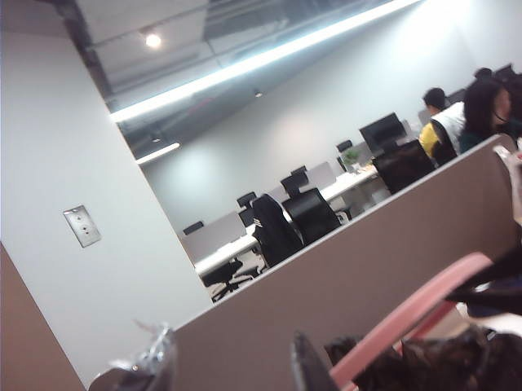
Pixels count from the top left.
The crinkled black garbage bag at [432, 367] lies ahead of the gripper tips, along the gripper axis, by 0.162 meters.
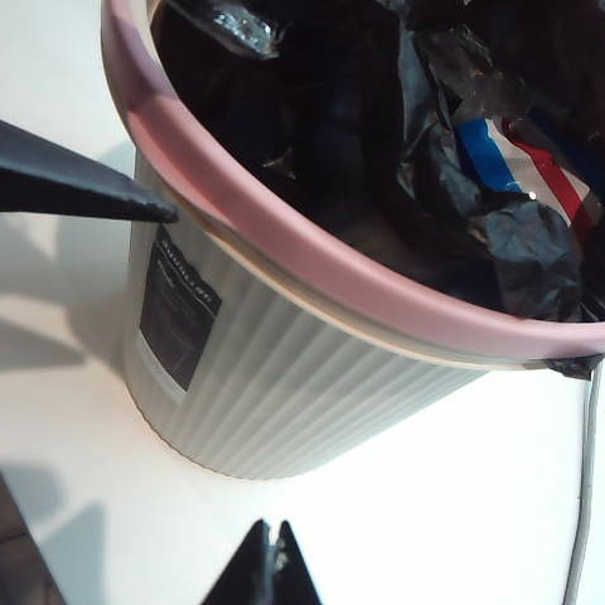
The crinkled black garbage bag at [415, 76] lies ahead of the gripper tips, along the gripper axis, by 0.092 meters.
